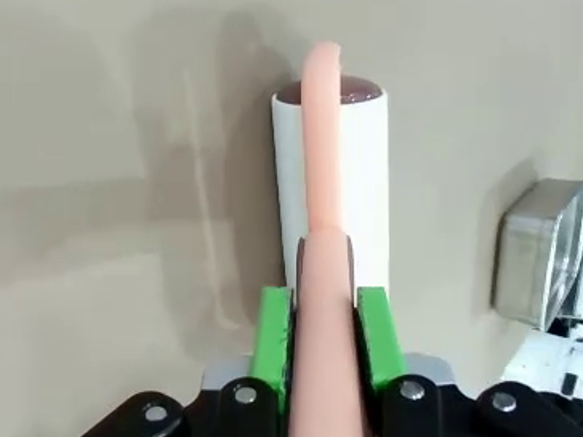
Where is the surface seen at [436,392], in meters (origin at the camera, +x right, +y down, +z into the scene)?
(0.029, 0.036, 0.114)

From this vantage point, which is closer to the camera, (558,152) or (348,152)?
(348,152)

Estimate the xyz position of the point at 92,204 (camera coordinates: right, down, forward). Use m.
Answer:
(-0.062, -0.004, 0.174)

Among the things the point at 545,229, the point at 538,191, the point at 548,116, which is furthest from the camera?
the point at 548,116

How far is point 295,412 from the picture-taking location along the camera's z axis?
12.4cm

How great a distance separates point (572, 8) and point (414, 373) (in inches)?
28.24

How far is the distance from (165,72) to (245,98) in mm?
42

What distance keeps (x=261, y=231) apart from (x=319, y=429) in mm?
133

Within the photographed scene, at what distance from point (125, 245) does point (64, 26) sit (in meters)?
0.074

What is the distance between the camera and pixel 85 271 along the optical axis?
0.580 ft

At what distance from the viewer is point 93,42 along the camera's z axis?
0.161m

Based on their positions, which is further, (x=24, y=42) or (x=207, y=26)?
(x=207, y=26)

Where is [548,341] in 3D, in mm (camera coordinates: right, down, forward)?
(482, 242, 1015)

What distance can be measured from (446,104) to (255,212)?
19.3cm

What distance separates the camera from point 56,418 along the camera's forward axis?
0.176 metres

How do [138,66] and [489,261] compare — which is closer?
[138,66]

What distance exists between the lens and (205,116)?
0.205 metres

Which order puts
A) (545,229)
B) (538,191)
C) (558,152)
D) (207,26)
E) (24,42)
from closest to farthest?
(24,42)
(207,26)
(545,229)
(538,191)
(558,152)

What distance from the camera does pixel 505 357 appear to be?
0.645m

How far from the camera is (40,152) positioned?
0.511ft

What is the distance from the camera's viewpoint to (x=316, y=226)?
0.579 feet

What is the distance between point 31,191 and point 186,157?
0.061 m

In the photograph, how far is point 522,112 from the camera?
1.726 ft
